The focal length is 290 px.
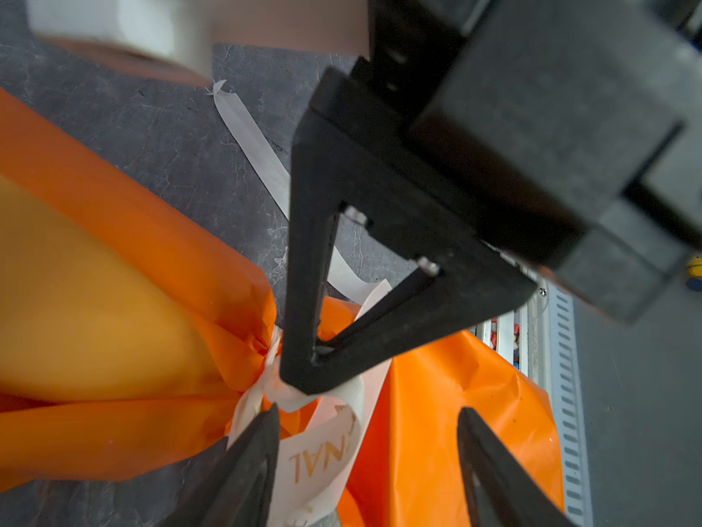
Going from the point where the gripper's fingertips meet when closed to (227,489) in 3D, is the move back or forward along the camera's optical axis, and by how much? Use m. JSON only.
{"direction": "back", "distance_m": 0.028}

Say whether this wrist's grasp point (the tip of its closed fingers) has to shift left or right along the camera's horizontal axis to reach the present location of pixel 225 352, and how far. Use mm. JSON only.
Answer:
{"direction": "left", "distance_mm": 62}

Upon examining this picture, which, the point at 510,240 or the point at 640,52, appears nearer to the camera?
the point at 640,52

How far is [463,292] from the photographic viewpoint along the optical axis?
73mm

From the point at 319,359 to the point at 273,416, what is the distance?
0.021 m

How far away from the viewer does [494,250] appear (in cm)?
6.7

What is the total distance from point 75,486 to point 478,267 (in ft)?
0.750

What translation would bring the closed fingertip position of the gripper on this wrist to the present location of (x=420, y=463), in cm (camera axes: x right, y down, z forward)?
(3.4, 4.8, 6.1)

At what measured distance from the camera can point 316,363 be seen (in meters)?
0.097

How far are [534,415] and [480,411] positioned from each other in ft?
0.182

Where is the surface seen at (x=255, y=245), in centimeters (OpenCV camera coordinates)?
(-7.6, -1.3, 24.2)

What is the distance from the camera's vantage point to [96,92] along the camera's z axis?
241 mm

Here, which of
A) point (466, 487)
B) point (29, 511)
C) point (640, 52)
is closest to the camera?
point (640, 52)

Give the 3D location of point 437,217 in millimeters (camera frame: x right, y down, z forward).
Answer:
(19, -9, 64)

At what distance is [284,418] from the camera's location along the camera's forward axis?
0.463 feet

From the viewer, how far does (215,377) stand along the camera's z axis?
0.147 metres

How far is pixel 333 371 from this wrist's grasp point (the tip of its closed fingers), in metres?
0.019

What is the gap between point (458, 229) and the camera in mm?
65

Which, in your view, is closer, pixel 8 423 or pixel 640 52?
pixel 640 52

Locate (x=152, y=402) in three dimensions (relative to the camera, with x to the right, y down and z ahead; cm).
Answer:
(-8.8, 5.8, 13.7)

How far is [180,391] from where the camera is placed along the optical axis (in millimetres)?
143

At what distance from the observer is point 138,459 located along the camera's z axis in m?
0.137

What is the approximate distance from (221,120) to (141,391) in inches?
8.70

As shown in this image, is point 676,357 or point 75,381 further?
point 676,357

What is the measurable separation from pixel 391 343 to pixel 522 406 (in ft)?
0.592

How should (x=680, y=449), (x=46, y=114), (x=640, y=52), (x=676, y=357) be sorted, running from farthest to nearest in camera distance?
(x=676, y=357)
(x=680, y=449)
(x=46, y=114)
(x=640, y=52)

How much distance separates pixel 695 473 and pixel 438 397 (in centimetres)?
39.8
